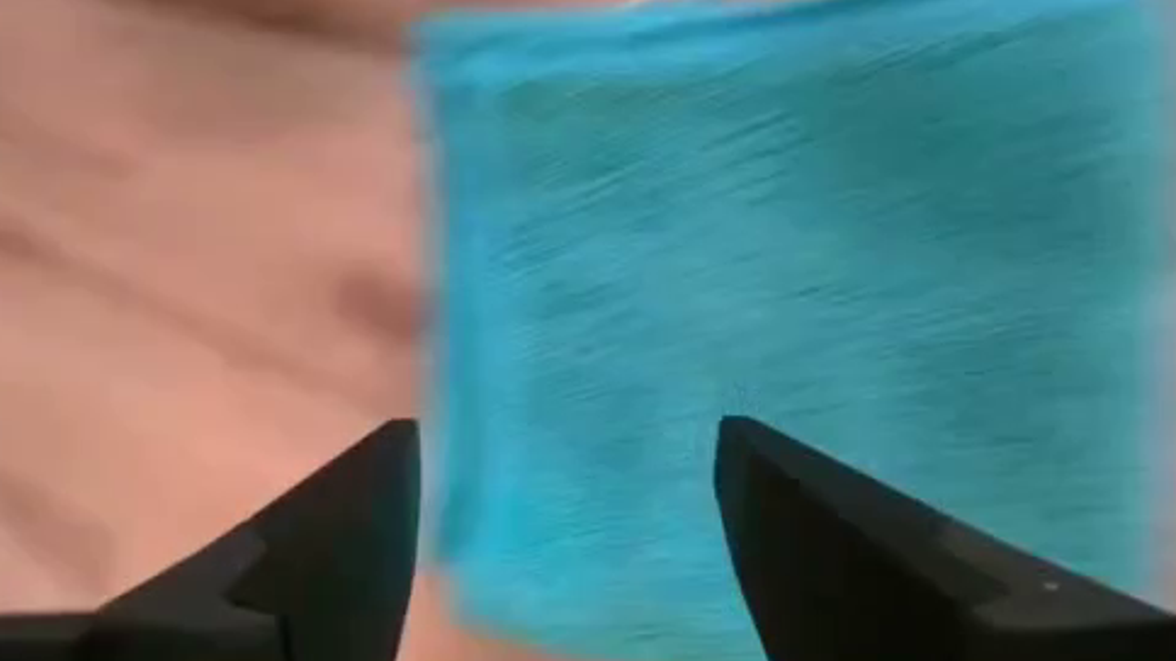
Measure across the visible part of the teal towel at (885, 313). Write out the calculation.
Real size: about 15.8 cm
Edges: (436, 349), (1175, 290)
Size in the image = sqrt((1175 - 436)^2 + (349 - 290)^2) = 741 px
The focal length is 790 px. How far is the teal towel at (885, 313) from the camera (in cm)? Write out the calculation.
Depth = focal length * real size / size in the image = 790 * 15.8 / 741 = 16.8 cm
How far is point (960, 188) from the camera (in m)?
0.16
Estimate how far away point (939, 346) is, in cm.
16.2
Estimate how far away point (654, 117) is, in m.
0.18
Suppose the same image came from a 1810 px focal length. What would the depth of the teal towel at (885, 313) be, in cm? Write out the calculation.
Depth = focal length * real size / size in the image = 1810 * 15.8 / 741 = 38.6 cm
